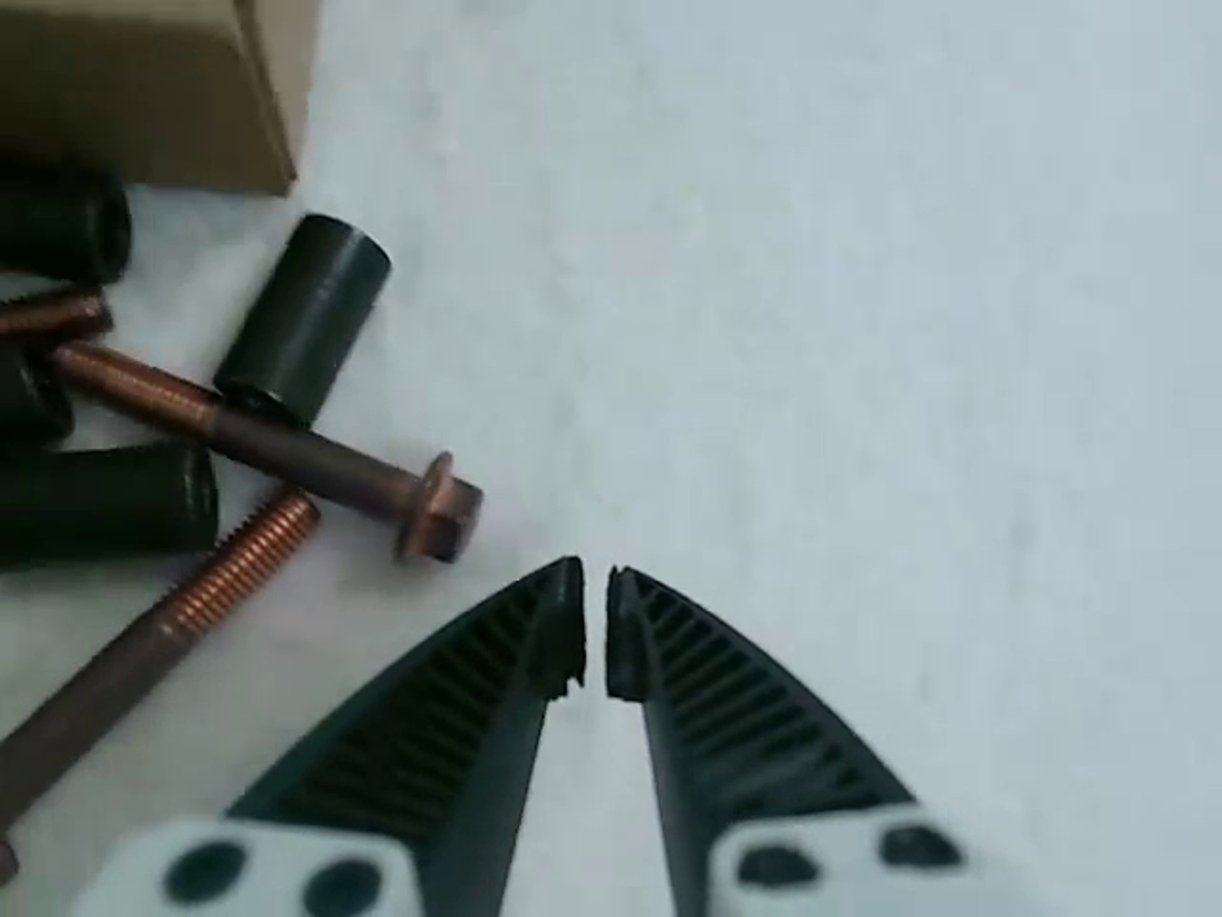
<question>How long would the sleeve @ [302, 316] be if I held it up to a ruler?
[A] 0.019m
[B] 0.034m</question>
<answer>[B] 0.034m</answer>
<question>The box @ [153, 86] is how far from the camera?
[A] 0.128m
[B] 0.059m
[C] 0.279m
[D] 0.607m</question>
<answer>[A] 0.128m</answer>
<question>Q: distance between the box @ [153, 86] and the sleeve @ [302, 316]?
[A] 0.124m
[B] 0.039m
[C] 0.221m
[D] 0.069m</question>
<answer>[B] 0.039m</answer>
